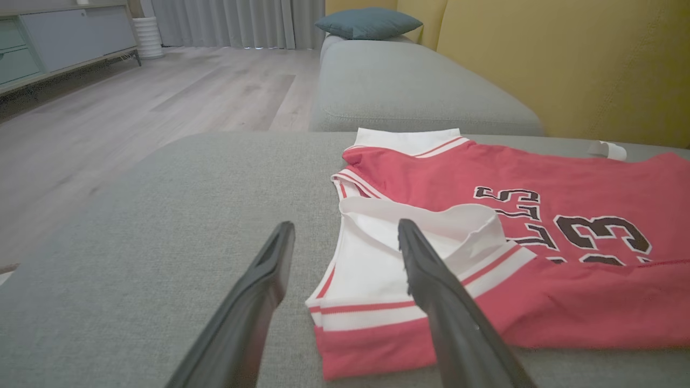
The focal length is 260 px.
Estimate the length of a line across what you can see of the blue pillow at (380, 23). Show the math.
True span: about 64.8 cm
Edges: (315, 23), (422, 23)
Span in pixels = 422 - 315 = 107 px
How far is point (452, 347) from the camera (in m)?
0.06
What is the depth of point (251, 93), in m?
1.75
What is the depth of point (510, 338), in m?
0.15
